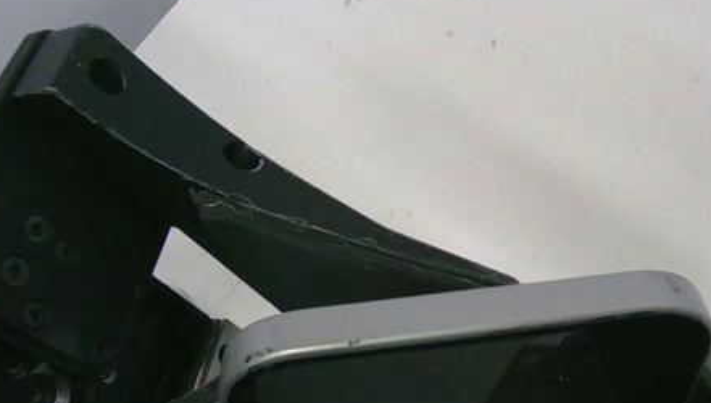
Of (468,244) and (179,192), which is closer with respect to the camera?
(179,192)

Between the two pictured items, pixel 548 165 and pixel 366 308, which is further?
pixel 548 165

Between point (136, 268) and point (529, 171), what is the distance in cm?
28.8

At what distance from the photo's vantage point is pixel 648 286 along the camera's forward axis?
9.3cm

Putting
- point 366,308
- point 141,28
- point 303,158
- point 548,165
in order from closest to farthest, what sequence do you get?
1. point 366,308
2. point 548,165
3. point 303,158
4. point 141,28

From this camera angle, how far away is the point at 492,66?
458 mm

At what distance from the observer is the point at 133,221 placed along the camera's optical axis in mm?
169

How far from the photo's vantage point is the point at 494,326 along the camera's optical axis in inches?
3.66

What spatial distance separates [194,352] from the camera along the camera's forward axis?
0.641 ft

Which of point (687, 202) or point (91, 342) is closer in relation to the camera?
point (91, 342)

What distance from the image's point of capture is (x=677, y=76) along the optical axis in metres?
0.392

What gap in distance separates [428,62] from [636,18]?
0.142 metres

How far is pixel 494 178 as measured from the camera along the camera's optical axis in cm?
41.8

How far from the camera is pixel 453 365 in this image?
0.317 feet

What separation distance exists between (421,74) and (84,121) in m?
0.355

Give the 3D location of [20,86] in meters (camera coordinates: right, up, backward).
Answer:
(-0.065, 0.022, -0.150)

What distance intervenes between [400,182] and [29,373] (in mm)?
317

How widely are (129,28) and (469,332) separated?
674 mm

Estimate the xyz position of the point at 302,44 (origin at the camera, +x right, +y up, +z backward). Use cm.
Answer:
(-4.0, 11.9, -54.9)

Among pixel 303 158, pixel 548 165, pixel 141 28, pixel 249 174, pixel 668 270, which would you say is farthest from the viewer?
pixel 141 28

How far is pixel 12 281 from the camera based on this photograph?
5.60 inches

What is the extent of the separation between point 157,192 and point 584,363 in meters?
0.104

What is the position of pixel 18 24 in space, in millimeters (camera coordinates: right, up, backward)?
(-284, 149, -657)
